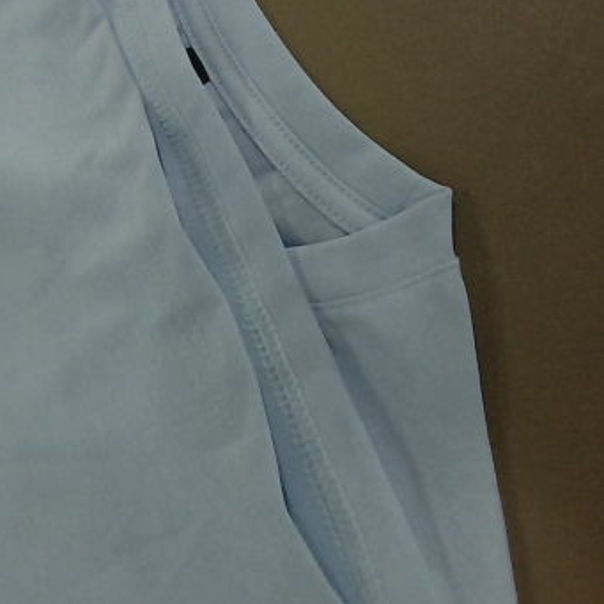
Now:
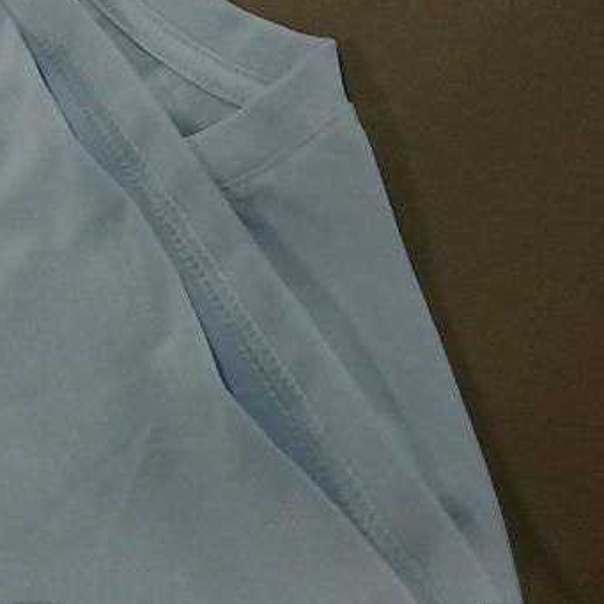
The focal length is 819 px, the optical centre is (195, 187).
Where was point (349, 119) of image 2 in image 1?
[453, 274]
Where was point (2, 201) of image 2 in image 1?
[98, 264]
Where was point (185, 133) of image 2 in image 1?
[287, 244]
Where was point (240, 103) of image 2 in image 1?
[347, 229]
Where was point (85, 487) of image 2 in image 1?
[132, 560]
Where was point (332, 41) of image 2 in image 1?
[449, 191]
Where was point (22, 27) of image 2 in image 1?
[146, 100]
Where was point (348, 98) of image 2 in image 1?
[455, 252]
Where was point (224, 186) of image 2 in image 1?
[316, 306]
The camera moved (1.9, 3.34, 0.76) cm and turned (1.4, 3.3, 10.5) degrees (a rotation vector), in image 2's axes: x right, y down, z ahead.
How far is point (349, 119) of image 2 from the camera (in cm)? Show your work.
Same point in image 1: (453, 274)
Lens distortion: small
Corrected for the turn = (453, 274) rotated by (-1.4, -3.3, -10.5) degrees = (416, 249)
Disparity in y = 249 - 119 = 130 px
Pixels from centre = 249 - 187 = 62 px
Depth = (focal length × move down - pixels from centre × move ahead) / disparity = (819 × 3.34 - 62 × 0.76) / 130 = (2735.46 - 47.12) / 130 = 2688.34 / 130 = 20.7 cm
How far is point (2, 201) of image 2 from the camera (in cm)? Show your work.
Same point in image 1: (98, 264)
Lens distortion: small
Corrected for the turn = (98, 264) rotated by (-1.4, -3.3, -10.5) degrees = (67, 306)
Disparity in y = 306 - 201 = 105 px
Pixels from centre = 306 - 187 = 119 px
Depth = (focal length × move down - pixels from centre × move ahead) / disparity = (819 × 3.34 - 119 × 0.76) / 105 = (2735.46 - 90.44) / 105 = 2645.02 / 105 = 25.2 cm
